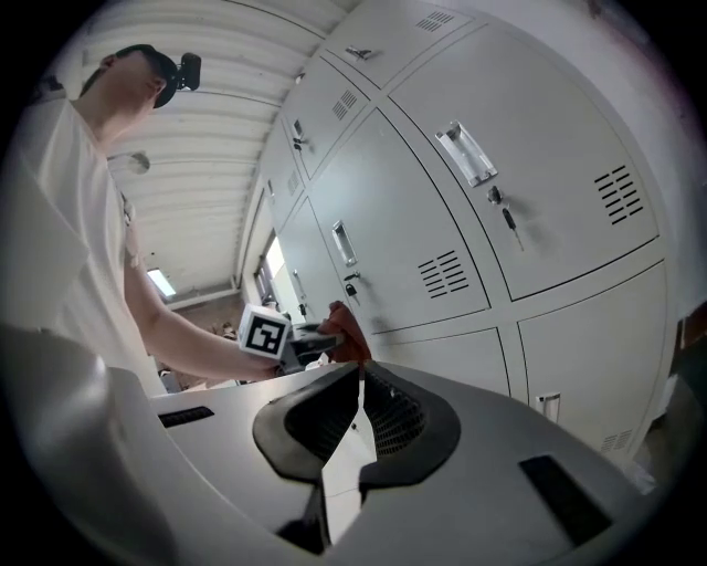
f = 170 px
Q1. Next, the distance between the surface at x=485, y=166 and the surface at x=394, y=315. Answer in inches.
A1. 11.4 inches

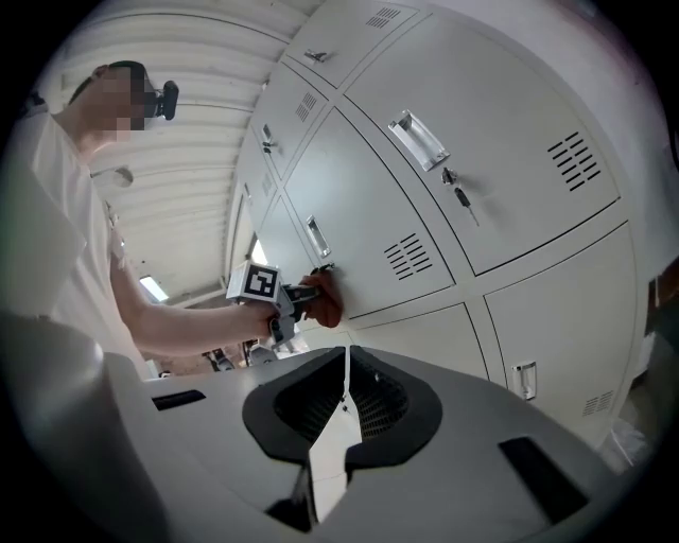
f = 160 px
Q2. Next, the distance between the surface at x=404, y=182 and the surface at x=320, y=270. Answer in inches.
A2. 10.0 inches

